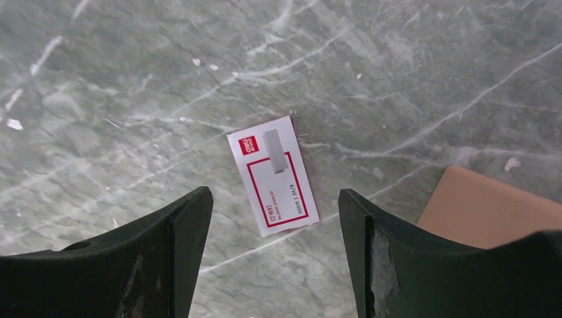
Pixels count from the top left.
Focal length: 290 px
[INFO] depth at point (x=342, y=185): 7.3 in.
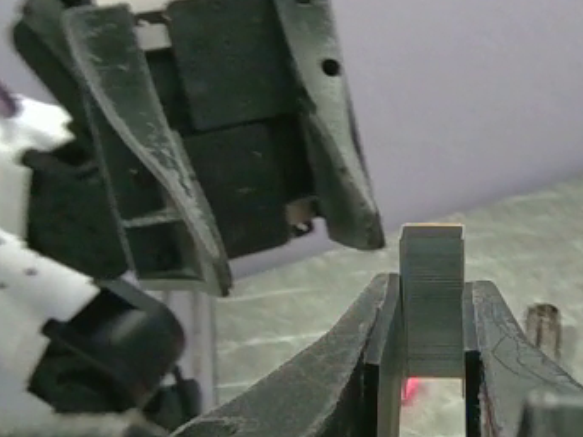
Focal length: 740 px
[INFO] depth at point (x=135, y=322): 19.6 in.
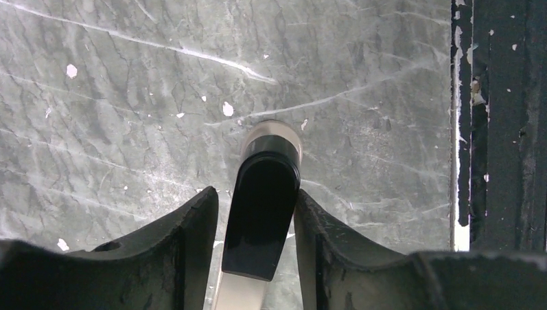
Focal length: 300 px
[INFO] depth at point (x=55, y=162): 7.1 in.
